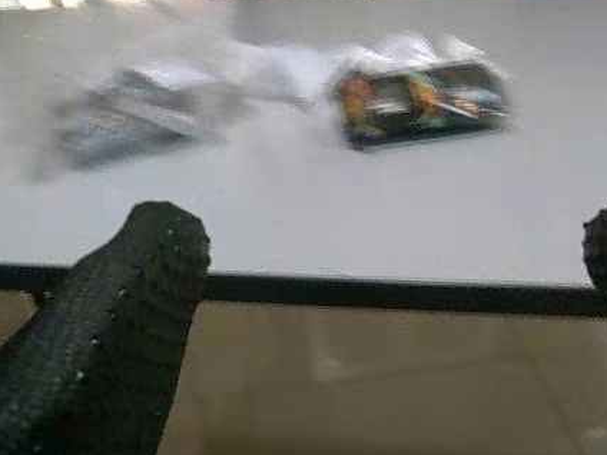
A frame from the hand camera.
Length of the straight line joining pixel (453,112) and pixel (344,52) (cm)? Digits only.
13
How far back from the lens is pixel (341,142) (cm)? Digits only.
33
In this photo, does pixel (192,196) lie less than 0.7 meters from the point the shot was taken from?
Yes
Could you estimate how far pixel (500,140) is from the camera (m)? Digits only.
0.31
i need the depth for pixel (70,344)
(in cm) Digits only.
7
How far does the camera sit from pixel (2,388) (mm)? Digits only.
62
